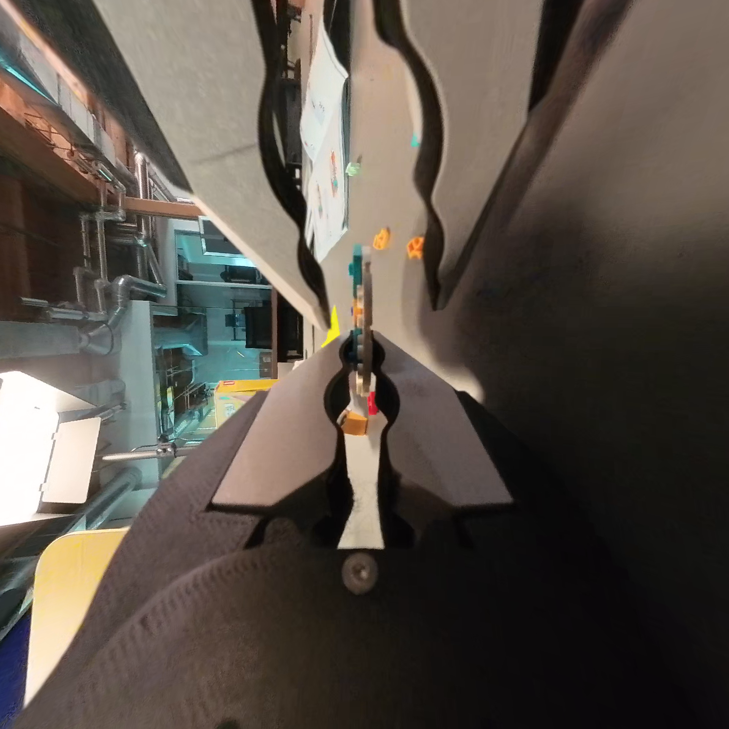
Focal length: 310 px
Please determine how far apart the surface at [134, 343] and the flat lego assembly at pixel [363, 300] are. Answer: 5539 mm
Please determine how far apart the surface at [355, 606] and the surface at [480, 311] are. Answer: 93 mm
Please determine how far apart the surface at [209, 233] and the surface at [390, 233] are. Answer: 2178 mm
